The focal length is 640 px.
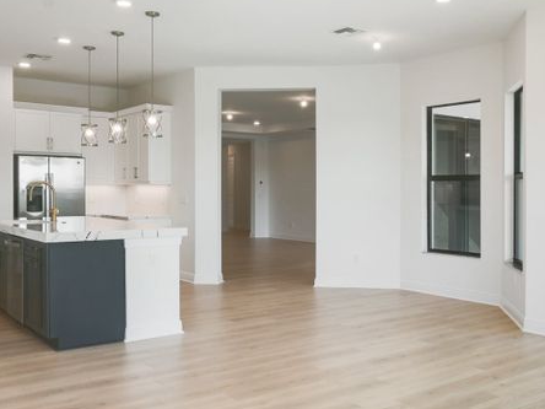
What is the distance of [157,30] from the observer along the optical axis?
6528 mm

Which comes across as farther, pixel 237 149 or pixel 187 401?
pixel 237 149

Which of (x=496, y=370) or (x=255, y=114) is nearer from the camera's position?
(x=496, y=370)

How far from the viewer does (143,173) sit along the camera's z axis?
9.05m

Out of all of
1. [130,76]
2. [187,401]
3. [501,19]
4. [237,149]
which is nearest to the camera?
[187,401]

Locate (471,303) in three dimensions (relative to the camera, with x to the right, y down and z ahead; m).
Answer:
(2.20, 1.10, 6.83)

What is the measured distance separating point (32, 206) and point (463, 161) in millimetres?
5649

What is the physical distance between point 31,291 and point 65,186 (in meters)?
3.91

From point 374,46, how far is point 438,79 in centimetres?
95

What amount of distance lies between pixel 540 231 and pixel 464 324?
3.67ft

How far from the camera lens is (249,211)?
17.4 metres

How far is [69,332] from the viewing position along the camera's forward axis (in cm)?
506

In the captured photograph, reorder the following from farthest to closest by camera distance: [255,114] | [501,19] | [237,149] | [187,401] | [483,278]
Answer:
[237,149], [255,114], [483,278], [501,19], [187,401]

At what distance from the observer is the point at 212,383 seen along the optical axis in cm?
412

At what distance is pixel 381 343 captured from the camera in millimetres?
5144

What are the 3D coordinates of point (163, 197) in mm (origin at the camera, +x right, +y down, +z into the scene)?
(-1527, -100, 9221)

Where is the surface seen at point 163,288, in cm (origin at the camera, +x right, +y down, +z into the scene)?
(-91, 71, 548)

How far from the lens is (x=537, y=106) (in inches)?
212

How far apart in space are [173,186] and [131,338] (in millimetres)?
3885

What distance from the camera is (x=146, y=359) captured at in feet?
15.6

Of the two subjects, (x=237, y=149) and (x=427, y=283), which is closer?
(x=427, y=283)

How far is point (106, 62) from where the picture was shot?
822 centimetres

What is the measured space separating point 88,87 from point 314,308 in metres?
5.15
